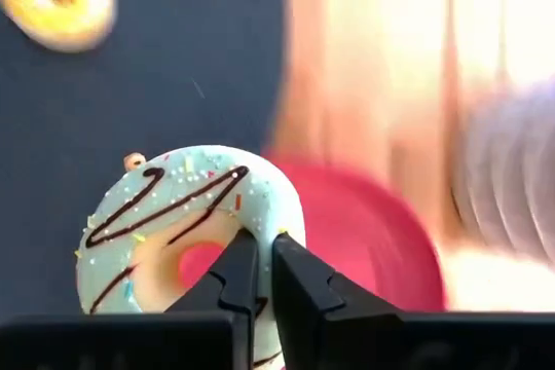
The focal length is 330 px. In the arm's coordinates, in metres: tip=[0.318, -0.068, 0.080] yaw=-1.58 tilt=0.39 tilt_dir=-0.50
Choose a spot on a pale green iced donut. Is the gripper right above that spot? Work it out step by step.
Pale green iced donut: at (176, 231)
Where the gripper would land: (220, 215)
Gap right in the image: about -0.028 m
Gap up in the image: about 0.004 m
Image right, in the arm's axes = (cos(yaw), sin(yaw)) = (cos(-1.58), sin(-1.58)) = (-0.009, -1.000)
Image up, in the arm's axes = (-sin(yaw), cos(yaw)) = (1.000, -0.009)
Move = gap right * image right + gap up * image up = -0.028 * (-0.009, -1.000) + 0.004 * (1.000, -0.009) = (0.004, 0.028) m
New position = tip + move = (0.318, -0.068) + (0.004, 0.028) = (0.322, -0.040) m
Length of the move = sqrt(0.004^2 + 0.028^2) = 0.028 m
Lined up (within 0.02 m)? 0.028 >= 0.02, so no
